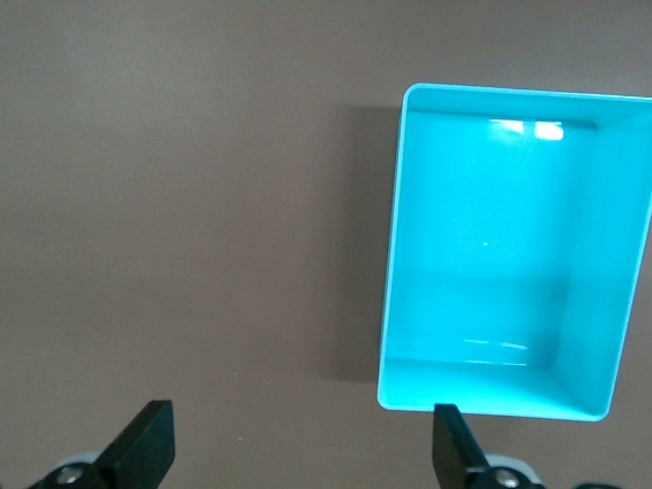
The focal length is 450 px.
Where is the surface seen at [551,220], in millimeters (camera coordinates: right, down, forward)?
(260, -27, 504)

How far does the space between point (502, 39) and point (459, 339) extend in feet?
1.125

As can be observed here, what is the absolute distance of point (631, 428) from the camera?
21.63 inches

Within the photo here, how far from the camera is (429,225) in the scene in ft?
1.682

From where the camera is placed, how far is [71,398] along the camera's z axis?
579 millimetres

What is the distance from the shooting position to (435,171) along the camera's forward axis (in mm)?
500

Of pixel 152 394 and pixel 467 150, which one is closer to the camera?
pixel 467 150

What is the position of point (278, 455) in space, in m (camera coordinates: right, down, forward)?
(-0.063, 0.279, 0.583)

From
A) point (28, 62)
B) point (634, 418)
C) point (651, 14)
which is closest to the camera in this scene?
point (651, 14)

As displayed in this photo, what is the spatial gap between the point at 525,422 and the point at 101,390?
54.8cm

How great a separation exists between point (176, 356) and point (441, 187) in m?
0.384

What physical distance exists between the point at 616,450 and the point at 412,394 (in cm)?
31.6

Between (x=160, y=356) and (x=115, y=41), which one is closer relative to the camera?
(x=115, y=41)

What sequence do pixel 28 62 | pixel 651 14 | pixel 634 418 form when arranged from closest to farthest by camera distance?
pixel 651 14 < pixel 28 62 < pixel 634 418

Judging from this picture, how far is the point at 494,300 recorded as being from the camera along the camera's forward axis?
1.725 feet

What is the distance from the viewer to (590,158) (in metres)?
0.488

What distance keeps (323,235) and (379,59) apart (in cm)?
20.4

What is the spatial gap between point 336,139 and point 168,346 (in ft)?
1.075

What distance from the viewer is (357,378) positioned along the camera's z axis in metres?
0.555

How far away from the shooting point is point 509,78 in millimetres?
478

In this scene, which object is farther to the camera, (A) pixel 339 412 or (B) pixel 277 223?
(A) pixel 339 412

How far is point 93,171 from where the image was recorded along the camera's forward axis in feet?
1.701

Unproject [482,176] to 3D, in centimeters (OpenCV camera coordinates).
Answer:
(17.7, -7.7, 49.8)
